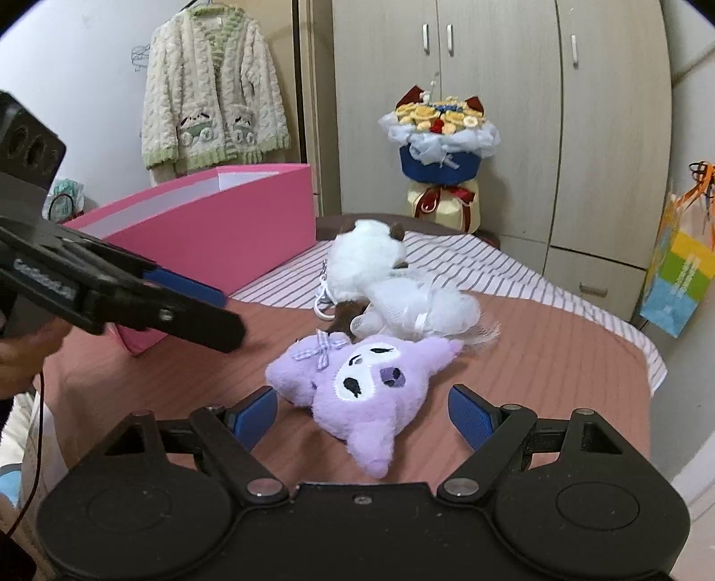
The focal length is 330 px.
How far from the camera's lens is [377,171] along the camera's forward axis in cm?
100.5

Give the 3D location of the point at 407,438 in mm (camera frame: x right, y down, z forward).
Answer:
(27, 71, 185)

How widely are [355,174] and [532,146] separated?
57.5cm

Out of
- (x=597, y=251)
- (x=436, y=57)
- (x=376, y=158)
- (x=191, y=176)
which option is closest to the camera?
(x=191, y=176)

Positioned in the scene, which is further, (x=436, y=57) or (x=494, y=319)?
(x=436, y=57)

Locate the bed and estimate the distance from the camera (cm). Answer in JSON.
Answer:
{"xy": [559, 358], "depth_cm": 23.9}

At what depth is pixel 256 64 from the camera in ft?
2.999

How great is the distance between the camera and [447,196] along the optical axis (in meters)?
0.748

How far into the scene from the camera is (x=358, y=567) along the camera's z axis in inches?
1.51

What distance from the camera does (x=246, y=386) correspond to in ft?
0.731

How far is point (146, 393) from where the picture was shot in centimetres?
21.1

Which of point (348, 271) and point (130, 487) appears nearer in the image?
point (130, 487)

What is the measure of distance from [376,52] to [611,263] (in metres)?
0.958

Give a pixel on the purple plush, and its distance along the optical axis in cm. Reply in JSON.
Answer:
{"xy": [362, 380], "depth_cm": 17.7}

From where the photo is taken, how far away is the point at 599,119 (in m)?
0.601

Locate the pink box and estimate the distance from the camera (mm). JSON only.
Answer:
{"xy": [215, 224], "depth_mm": 287}

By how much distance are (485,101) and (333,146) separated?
673 mm

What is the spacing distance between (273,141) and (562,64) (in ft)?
3.267

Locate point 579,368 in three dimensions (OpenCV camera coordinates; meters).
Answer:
(0.177, 0.042, 0.228)

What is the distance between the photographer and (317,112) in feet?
3.592
